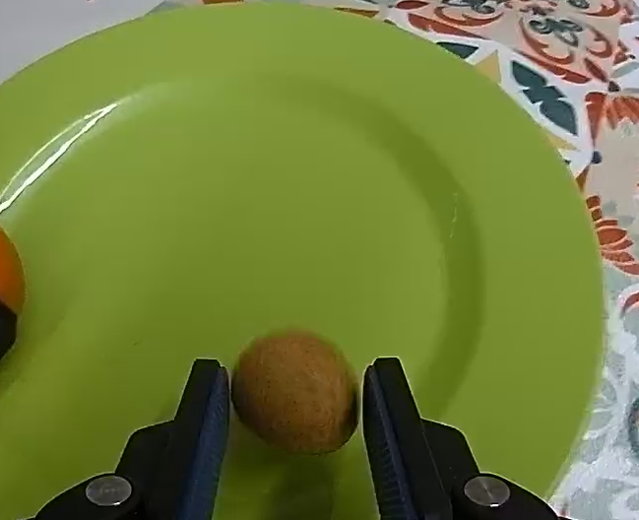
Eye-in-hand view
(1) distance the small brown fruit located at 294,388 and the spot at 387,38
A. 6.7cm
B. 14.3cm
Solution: B. 14.3cm
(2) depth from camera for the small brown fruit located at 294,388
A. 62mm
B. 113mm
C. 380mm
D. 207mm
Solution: B. 113mm
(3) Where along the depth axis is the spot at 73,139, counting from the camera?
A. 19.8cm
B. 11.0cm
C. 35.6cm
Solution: A. 19.8cm
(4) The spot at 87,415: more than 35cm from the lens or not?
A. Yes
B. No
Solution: B. No
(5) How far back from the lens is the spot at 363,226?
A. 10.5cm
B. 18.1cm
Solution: B. 18.1cm
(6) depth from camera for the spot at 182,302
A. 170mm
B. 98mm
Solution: A. 170mm
